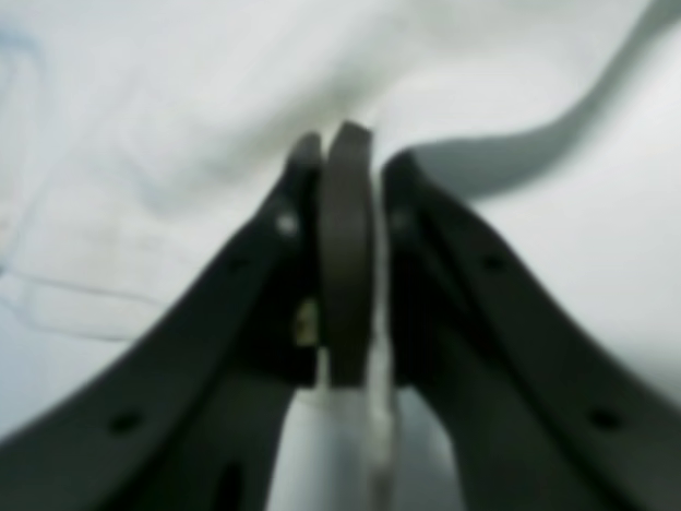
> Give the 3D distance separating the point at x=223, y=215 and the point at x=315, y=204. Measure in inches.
2.1 inches.
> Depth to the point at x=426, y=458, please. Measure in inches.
5.8 inches.
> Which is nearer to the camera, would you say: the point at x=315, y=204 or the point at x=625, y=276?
The point at x=315, y=204.
